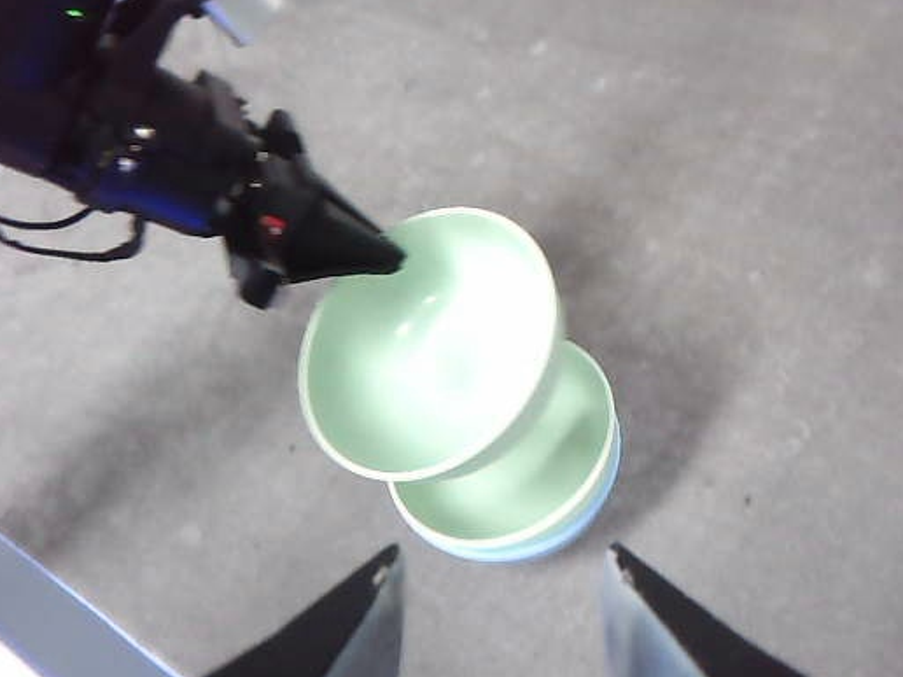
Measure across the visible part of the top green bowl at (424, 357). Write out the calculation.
True size ~ 13.7 cm
Edge pixels: (323, 449), (537, 248)
Size in pixels = sqrt((537 - 323)**2 + (449 - 248)**2) = 294 px
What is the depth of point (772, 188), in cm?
57.0
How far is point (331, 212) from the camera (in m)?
0.37
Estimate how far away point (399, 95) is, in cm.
70.8
